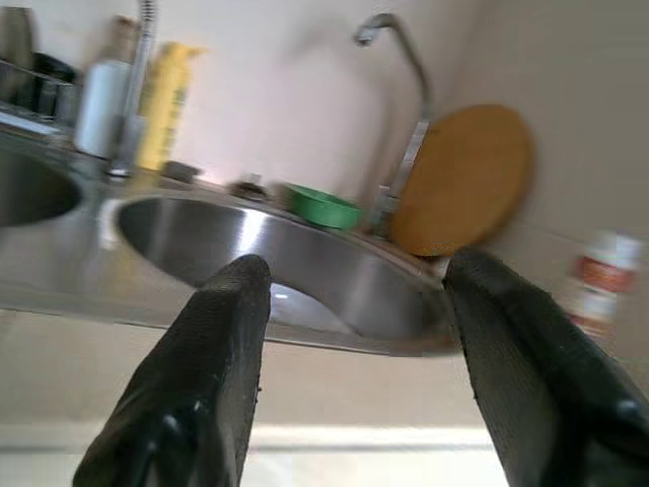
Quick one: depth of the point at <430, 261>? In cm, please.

68.0 cm

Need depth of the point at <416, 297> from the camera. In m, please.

0.541 m

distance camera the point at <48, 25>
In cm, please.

57.3 cm

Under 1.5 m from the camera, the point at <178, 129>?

Yes

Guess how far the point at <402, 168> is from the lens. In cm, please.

74.7 cm

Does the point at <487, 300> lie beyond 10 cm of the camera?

No

